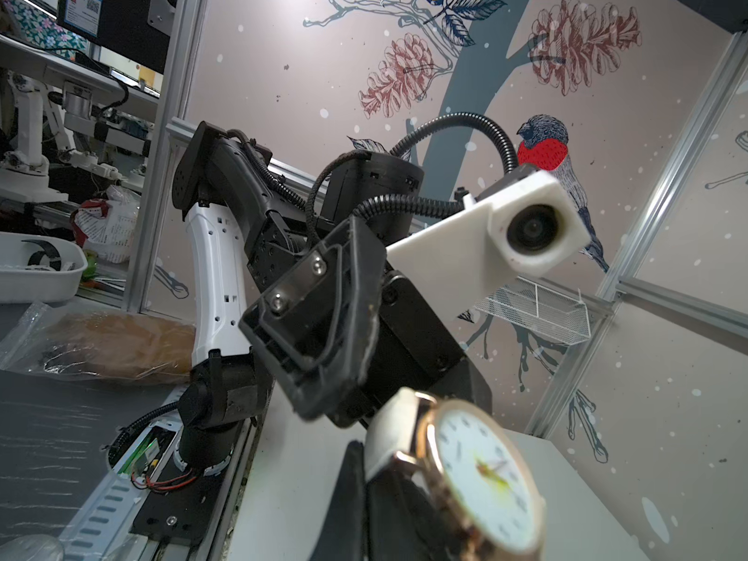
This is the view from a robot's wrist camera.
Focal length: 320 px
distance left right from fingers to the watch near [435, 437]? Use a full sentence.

The arm's lateral step to align the jaws with the watch near [435, 437] is 0.016m to the right.

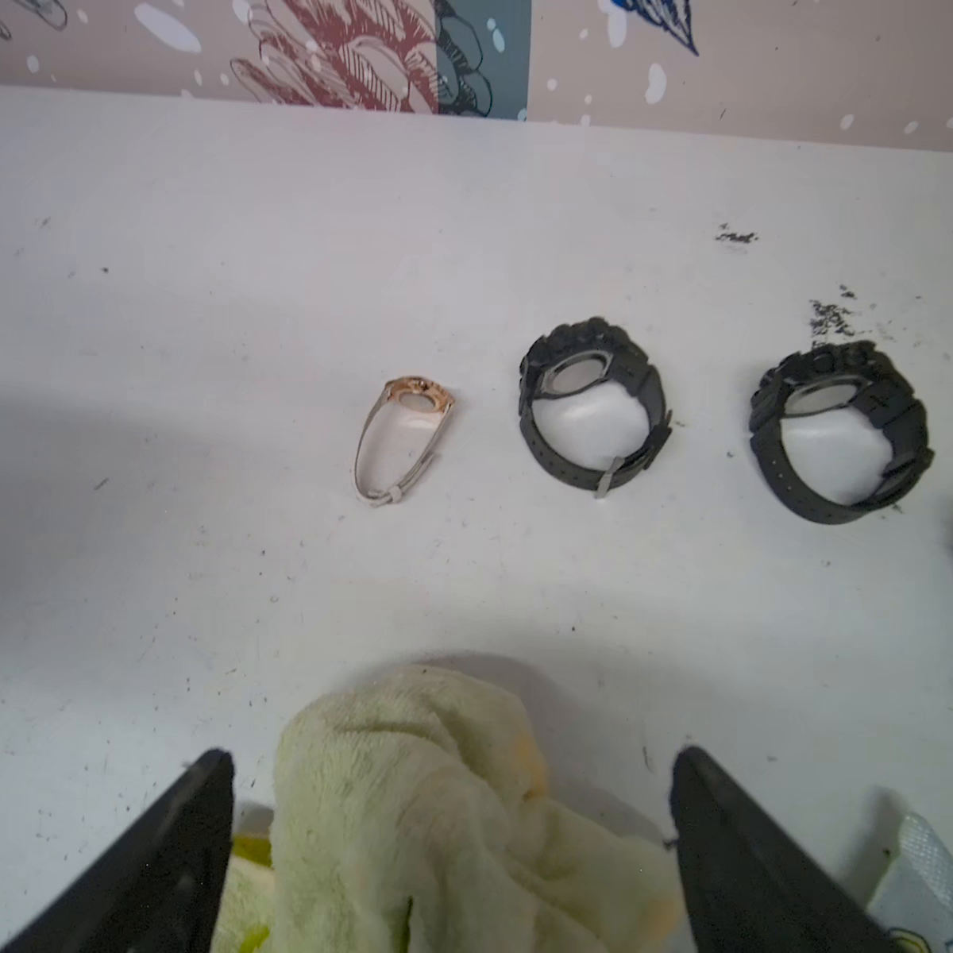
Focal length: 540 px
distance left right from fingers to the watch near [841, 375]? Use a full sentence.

The arm's lateral step to align the jaws with the watch near [841, 375] is 0.181m to the right.

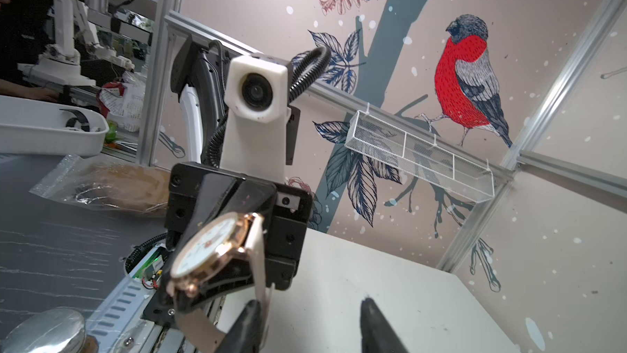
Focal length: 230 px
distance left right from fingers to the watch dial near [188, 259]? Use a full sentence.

The arm's lateral step to align the jaws with the watch dial near [188, 259] is 0.046m to the left.

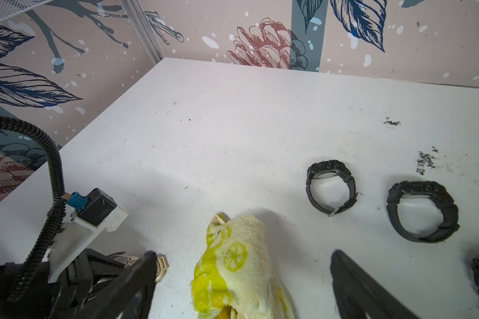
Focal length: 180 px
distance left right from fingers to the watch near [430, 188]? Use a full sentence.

The arm's lateral step to align the jaws with the watch near [430, 188] is 0.247m to the right.

